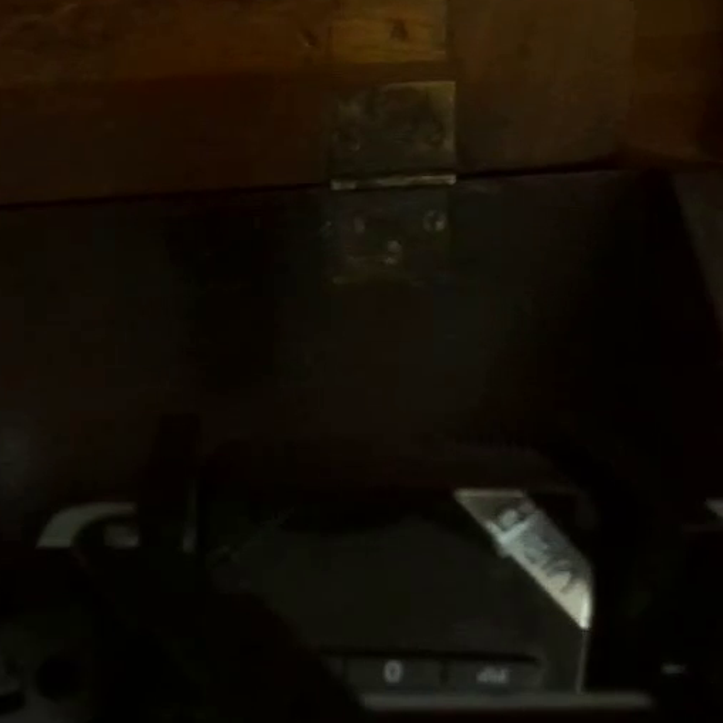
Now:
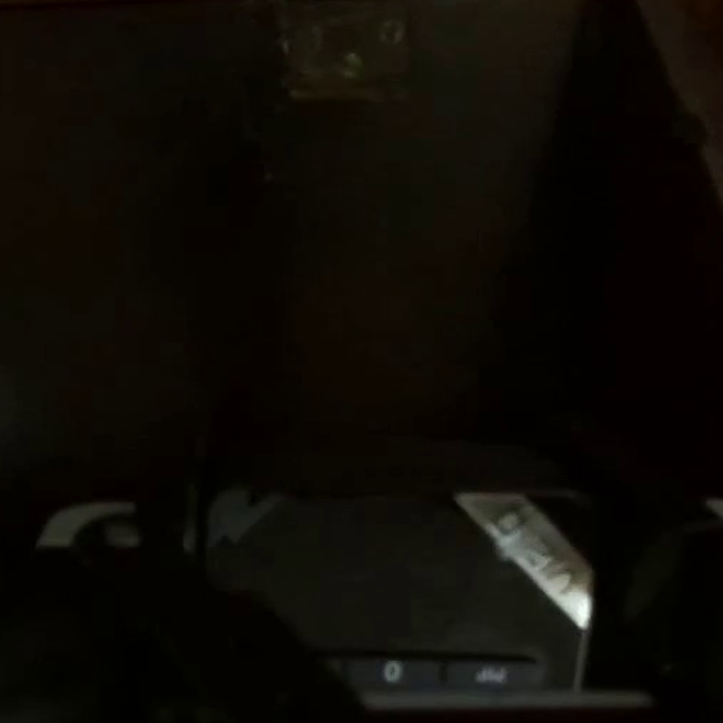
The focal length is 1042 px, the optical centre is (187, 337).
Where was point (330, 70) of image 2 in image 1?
[372, 256]
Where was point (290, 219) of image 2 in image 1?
[331, 396]
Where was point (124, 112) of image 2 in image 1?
[167, 300]
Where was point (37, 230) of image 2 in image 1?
[82, 411]
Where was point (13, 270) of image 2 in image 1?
[59, 448]
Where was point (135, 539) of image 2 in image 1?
on the gripper
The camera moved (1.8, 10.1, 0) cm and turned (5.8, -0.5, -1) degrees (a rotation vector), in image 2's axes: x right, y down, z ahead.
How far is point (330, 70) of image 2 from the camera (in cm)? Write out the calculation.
Match in image 1: (372, 256)
Lens distortion: small
Corrected for the turn = (372, 256) rotated by (-5.8, 0.5, 1) degrees = (381, 365)
Disparity in y = 365 - 70 = 295 px
Pixels from centre = 365 - 337 = 28 px
Depth = (focal length * move down - pixels from centre * move ahead) / disparity = (1042 * 10.1 - 28 * 0) / 295 = (10524.2 - 0) / 295 = 10524.2 / 295 = 35.7 cm
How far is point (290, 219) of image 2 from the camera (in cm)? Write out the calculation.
Match in image 1: (331, 396)
Lens distortion: small
Corrected for the turn = (331, 396) rotated by (-5.8, 0.5, 1) degrees = (340, 506)
Disparity in y = 506 - 219 = 287 px
Pixels from centre = 506 - 337 = 169 px
Depth = (focal length * move down - pixels from centre * move ahead) / disparity = (1042 * 10.1 - 169 * 0) / 287 = (10524.2 - 0) / 287 = 10524.2 / 287 = 36.7 cm
